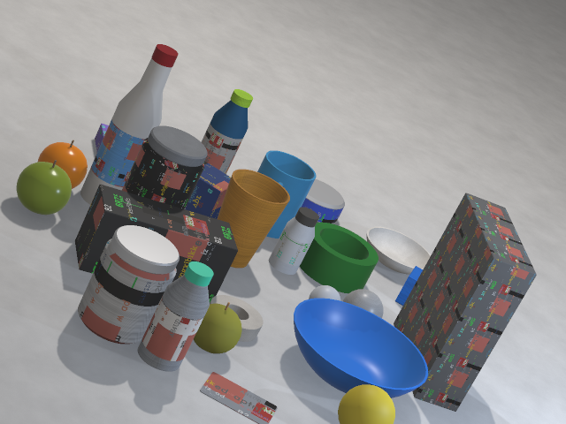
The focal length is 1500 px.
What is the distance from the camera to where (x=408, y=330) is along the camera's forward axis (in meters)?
2.00

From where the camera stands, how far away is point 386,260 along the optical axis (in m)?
2.18

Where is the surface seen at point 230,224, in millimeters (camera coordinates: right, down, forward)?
(-69, 17, 1968)

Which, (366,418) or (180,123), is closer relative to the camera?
(366,418)

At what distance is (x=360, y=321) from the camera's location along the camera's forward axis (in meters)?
1.93

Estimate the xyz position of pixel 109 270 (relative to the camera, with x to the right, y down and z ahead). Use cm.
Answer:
(-19.4, 6.6, 167.2)

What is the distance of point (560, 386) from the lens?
211.5cm

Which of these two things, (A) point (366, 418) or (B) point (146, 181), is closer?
(A) point (366, 418)

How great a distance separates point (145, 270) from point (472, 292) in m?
0.42

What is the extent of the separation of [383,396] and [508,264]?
23.7 cm

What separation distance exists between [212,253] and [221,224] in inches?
2.33

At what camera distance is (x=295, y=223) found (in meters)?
2.03

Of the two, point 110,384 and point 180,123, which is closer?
point 110,384

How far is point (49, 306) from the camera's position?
1.71m

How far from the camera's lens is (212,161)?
7.089 feet

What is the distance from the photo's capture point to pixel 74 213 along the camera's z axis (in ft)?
6.35

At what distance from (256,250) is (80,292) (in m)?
0.37
